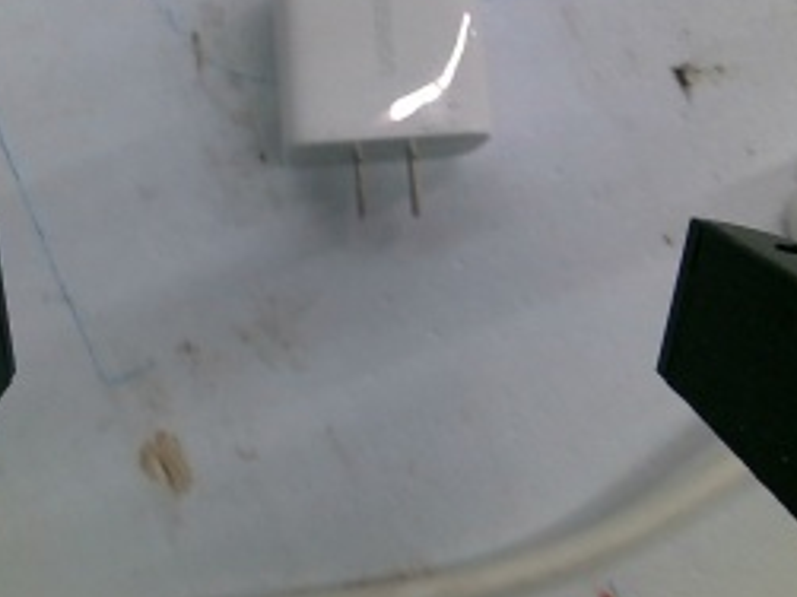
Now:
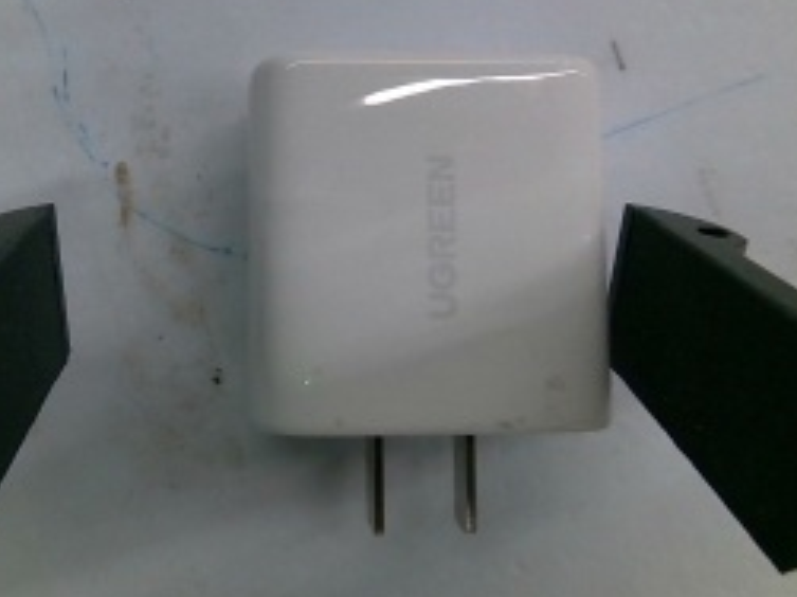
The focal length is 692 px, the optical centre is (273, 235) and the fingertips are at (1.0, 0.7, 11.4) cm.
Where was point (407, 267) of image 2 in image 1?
[365, 48]
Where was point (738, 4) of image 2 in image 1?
out of view
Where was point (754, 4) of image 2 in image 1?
out of view
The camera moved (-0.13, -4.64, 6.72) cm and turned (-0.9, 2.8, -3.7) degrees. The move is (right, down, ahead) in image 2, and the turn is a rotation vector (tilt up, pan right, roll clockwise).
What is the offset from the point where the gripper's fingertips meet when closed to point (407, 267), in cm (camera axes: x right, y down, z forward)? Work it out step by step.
Match in image 1: (365, 48)
Lens distortion: small
With the camera's turn undone = (365, 48) rotated by (0.9, -2.8, 3.7) degrees = (343, 43)
Disparity in y = 43 − 267 = -224 px
Pixels from centre = 43 − 235 = -192 px
Depth = (focal length × move down − pixels from centre × move ahead) ÷ disparity = (692 × (-4.64) − (-192) × 6.72) ÷ (-224) = (-3210.88 − (-1290.24)) ÷ (-224) = -1920.64 ÷ (-224) = 8.6 cm
Right of the camera = (x − centre x) × depth ÷ focal length = (407 − 273) × 8.6 ÷ 692 = 1.7 cm
Down from the camera = (y − centre y) × depth ÷ focal length = (267 − 235) × 8.6 ÷ 692 = 0.4 cm
Offset = (right, down, depth) − fingertips = (1.7, 0.4, 8.6) − (1.0, 0.7, 11.4) = (0.7, -0.3, -2.8) cm
Would closing now pinch that exact spot? maybe
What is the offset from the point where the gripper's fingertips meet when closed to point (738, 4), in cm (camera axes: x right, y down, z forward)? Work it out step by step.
Match in image 1: out of view, so can't triangulate
Depth by eye ≈ 11.9 cm
Right of the camera = (x − centre x) × depth ÷ focal length = (738 − 273) × 11.9 ÷ 692 = 8.0 cm
Down from the camera = (y − centre y) × depth ÷ focal length = (4 − 235) × 11.9 ÷ 692 = -4.0 cm
Offset = (right, down, depth) − fingertips = (8.0, -4.0, 11.9) − (1.0, 0.7, 11.4) = (7.0, -4.7, 0.5) cm
Would closing now pinch that exact spot? no
